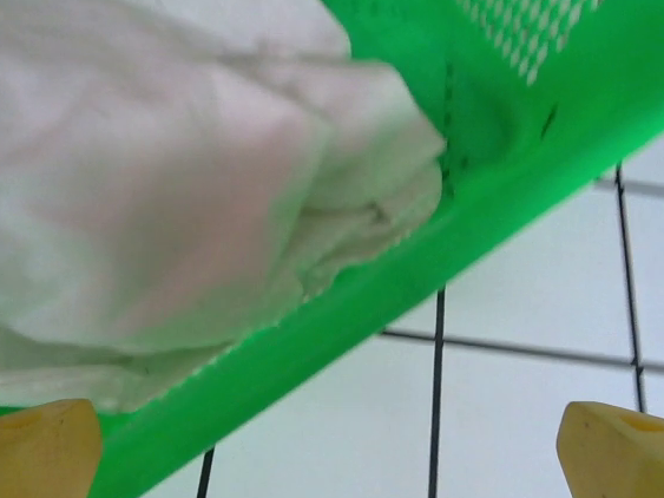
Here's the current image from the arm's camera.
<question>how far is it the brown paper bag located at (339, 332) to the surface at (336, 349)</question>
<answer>Brown paper bag not found</answer>
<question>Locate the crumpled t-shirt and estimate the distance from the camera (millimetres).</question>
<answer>(124, 181), 157 millimeters</answer>
